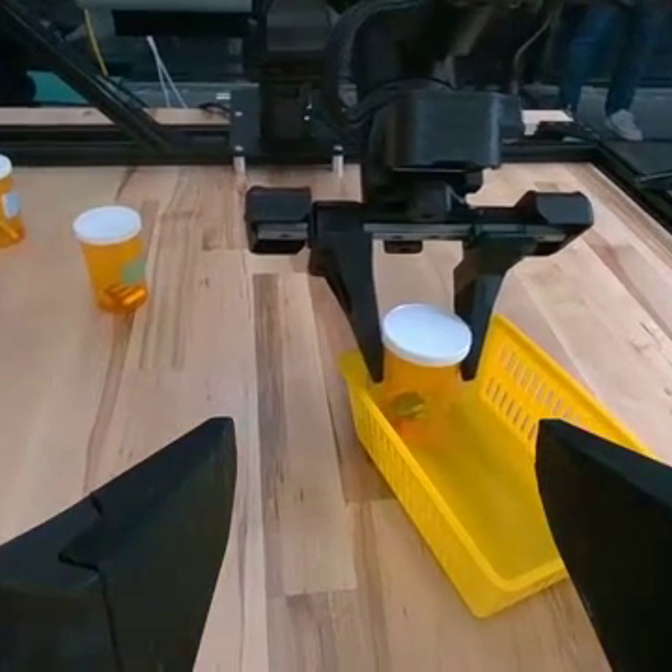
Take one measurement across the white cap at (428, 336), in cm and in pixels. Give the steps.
Actual size ≈ 4.4 cm
Opposite edges: (383, 336), (471, 336)
Apparent size = 471 − 383 = 88 px
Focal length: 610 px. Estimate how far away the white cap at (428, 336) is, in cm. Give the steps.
Depth = focal length × actual size / apparent size = 610 × 4.4 / 88 = 30.5 cm
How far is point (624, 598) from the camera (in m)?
0.080
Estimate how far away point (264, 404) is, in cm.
38.3
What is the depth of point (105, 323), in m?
0.438
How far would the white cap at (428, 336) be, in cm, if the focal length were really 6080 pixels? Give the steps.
Depth = focal length × actual size / apparent size = 6080 × 4.4 / 88 = 304.0 cm
